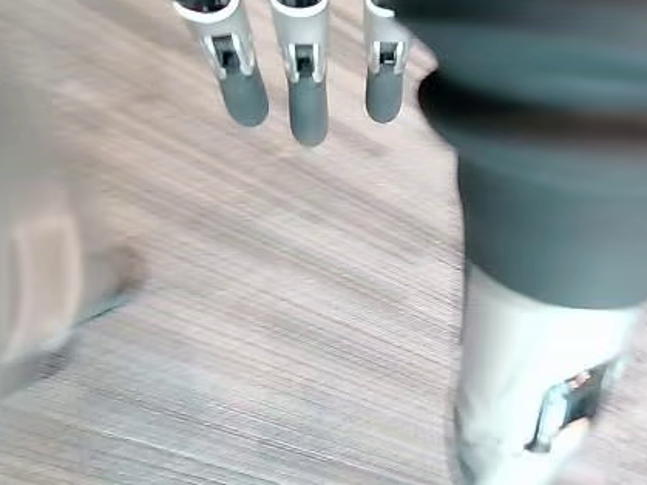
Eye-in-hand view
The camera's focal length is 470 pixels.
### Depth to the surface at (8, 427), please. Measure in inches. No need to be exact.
20 in

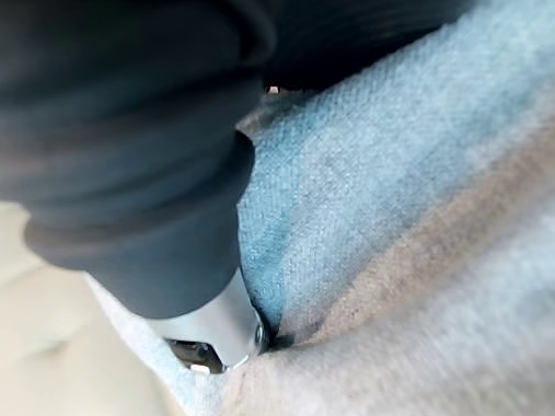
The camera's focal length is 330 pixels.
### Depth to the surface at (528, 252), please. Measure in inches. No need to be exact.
4 in

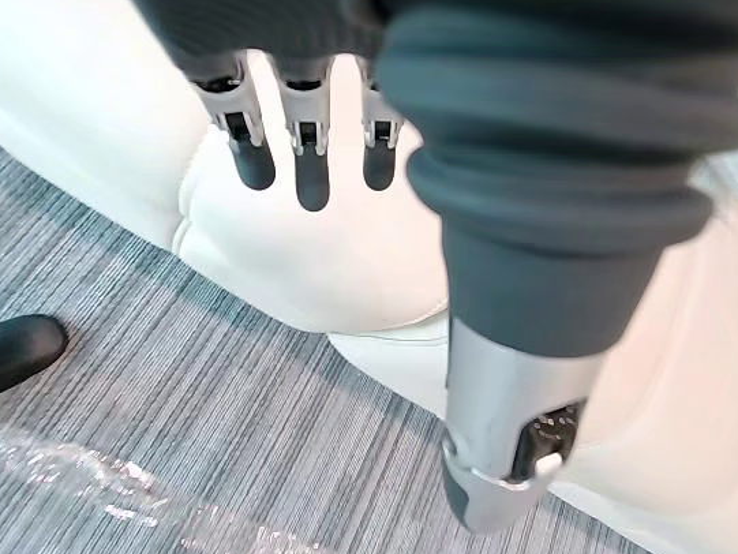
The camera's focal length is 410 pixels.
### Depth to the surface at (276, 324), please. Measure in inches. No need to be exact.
25 in

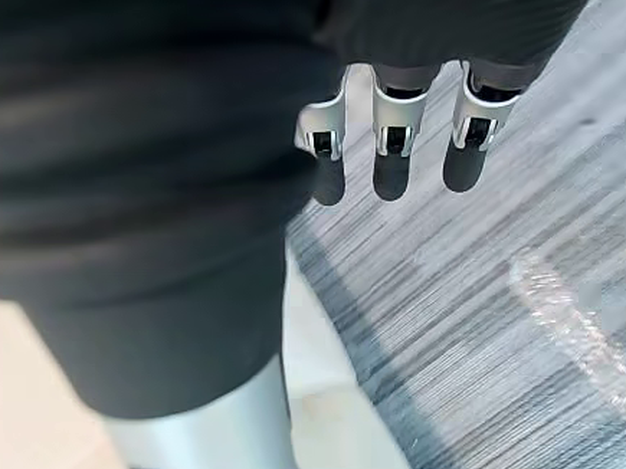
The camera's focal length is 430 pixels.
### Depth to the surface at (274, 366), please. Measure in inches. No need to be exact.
3 in

